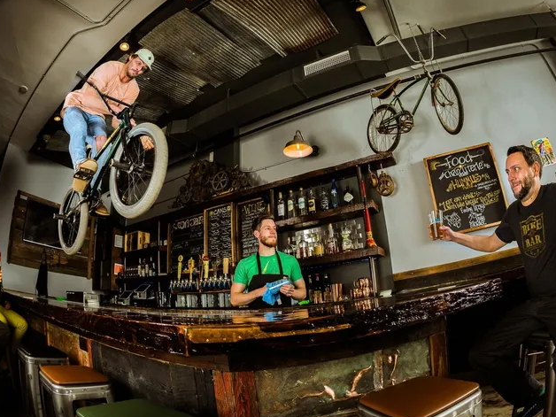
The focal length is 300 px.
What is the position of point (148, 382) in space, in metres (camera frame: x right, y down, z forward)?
(-0.60, 0.81, 1.40)

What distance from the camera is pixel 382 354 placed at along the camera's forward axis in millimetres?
1138

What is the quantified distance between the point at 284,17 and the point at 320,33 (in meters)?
0.38

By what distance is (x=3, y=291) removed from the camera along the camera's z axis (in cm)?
135

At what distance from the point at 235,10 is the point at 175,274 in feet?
10.3

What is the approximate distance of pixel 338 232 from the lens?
3.32 meters

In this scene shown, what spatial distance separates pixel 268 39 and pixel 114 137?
4.79 feet

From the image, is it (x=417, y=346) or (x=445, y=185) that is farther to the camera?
(x=445, y=185)

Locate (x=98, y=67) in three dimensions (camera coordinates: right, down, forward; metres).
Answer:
(-1.11, -0.88, 1.93)

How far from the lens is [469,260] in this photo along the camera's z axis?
7.52 ft

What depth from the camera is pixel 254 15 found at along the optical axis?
7.61 ft

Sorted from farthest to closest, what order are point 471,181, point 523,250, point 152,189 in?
point 471,181 → point 152,189 → point 523,250

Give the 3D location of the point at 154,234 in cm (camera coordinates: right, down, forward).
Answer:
(-186, 39, 461)

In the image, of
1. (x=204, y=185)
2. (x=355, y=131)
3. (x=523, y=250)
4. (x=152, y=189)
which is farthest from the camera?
(x=204, y=185)

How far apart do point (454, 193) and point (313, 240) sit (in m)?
1.53

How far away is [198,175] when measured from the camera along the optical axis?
3795 mm

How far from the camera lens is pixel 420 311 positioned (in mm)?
955

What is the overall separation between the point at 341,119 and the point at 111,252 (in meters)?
2.58

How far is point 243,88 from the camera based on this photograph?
119 inches

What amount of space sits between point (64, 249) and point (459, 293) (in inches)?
82.6

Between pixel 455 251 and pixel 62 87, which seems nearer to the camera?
pixel 62 87

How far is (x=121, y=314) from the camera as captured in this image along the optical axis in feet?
4.15

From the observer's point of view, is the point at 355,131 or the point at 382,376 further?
the point at 355,131
